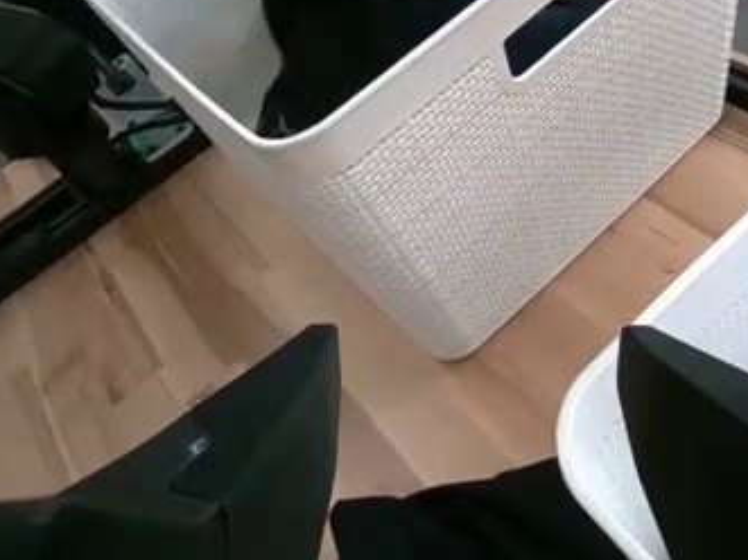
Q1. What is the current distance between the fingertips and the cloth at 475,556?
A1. 26.4 centimetres

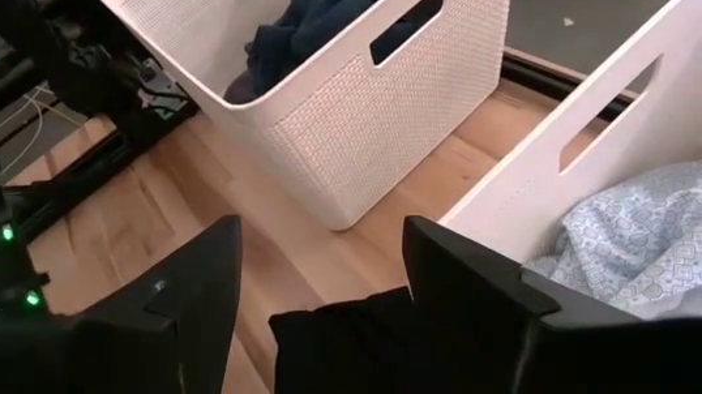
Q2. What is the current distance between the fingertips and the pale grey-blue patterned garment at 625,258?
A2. 20.8 centimetres

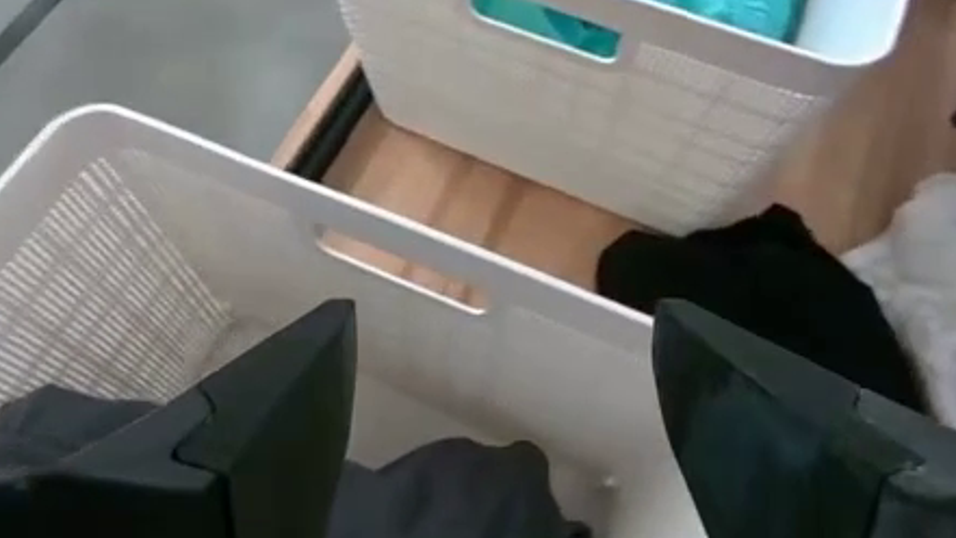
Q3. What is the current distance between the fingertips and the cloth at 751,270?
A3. 37.8 centimetres

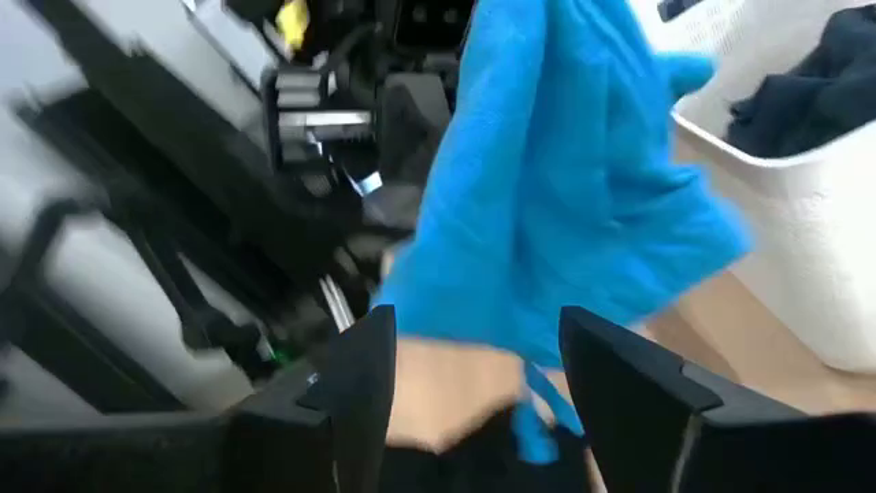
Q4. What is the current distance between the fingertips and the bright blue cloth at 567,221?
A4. 5.8 centimetres

